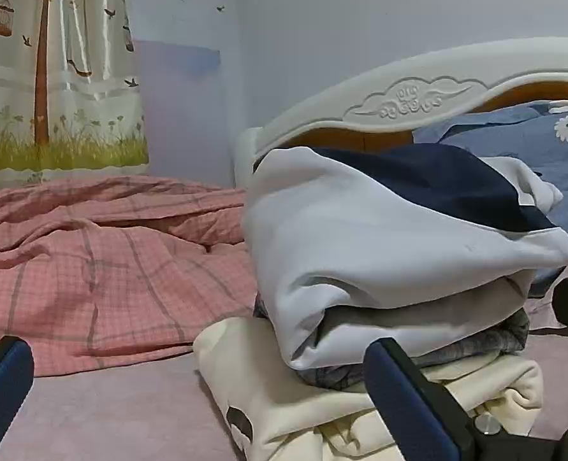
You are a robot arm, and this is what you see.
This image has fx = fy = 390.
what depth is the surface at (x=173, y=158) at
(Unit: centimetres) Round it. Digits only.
128
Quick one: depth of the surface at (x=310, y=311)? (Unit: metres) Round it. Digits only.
0.19
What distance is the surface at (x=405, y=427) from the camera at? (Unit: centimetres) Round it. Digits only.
9
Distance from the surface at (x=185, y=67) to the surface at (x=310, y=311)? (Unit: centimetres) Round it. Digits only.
136
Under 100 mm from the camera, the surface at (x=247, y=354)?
Nope.
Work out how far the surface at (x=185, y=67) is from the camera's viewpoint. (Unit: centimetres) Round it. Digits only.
134
